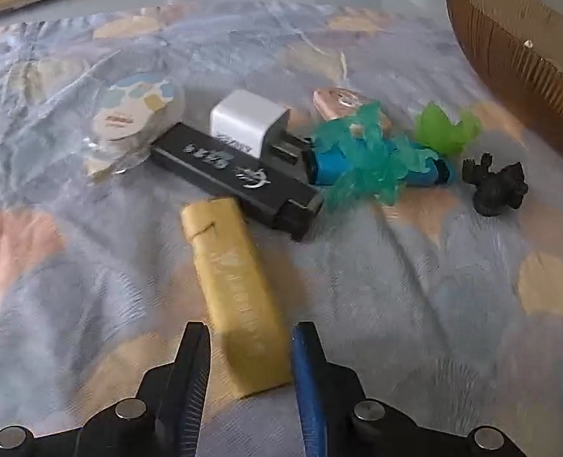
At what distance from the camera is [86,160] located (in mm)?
175

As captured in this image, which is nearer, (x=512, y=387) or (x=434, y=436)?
(x=434, y=436)

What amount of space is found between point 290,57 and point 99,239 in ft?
0.608

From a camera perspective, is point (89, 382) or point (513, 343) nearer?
point (89, 382)

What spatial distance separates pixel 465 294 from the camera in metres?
0.167

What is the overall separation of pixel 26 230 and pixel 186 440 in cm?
12.4

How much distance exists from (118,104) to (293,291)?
126mm

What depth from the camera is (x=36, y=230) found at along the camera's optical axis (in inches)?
5.83

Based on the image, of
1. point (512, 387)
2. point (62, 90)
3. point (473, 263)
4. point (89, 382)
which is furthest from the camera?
point (62, 90)

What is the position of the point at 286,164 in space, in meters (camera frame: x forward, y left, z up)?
(0.186, -0.002, 0.030)

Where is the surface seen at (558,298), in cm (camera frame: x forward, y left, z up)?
(17.4, -14.9, -3.7)

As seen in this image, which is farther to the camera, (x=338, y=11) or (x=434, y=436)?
(x=338, y=11)

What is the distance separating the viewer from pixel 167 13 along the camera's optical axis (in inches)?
11.17

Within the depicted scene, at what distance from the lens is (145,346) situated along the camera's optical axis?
13.0 centimetres

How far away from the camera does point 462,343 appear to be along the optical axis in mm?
151

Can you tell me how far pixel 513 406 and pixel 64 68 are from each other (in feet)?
1.022

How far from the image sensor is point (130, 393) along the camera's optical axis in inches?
4.64

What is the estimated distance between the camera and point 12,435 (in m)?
0.060

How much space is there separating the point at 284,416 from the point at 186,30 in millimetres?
264

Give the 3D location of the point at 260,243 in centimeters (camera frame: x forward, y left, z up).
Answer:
(16.5, 0.9, -0.6)

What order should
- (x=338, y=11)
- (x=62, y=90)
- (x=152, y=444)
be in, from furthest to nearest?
(x=338, y=11) > (x=62, y=90) > (x=152, y=444)

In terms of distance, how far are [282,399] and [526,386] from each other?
110 mm

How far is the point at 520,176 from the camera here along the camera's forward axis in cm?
19.6
